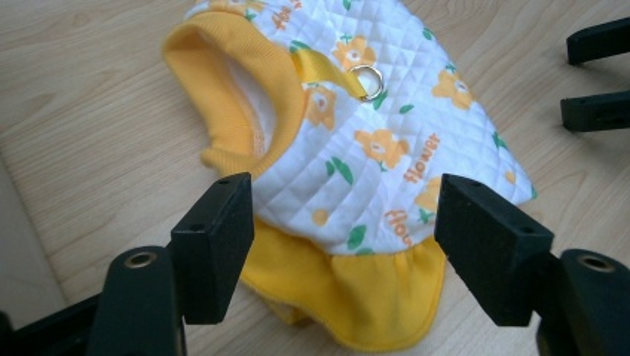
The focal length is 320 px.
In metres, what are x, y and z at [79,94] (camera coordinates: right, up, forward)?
(-0.140, 0.050, 0.190)

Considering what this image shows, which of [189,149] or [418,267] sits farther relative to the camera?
[189,149]

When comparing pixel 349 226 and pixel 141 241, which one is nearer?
pixel 349 226

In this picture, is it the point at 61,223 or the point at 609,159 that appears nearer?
the point at 61,223

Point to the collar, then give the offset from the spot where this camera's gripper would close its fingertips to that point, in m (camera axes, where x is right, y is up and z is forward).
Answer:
(245, 95), offset (-0.047, 0.051, 0.062)

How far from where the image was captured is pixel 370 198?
0.143 metres

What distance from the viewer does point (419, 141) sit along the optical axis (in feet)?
0.545

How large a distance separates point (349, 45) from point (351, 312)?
161mm

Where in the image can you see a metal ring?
(366,76)

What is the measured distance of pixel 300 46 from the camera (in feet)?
0.541

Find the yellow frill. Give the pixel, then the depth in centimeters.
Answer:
(357, 292), 12.1 centimeters

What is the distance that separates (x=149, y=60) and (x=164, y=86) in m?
0.026

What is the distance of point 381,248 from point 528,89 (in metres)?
0.178

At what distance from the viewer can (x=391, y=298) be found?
0.123 metres

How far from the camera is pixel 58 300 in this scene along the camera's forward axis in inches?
5.19

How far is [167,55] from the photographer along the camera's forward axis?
17.4 centimetres

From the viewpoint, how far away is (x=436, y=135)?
16.5 centimetres

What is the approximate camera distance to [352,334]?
122 millimetres

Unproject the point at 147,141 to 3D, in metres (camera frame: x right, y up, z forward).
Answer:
(-0.092, 0.020, 0.179)

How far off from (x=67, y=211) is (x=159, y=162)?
48mm
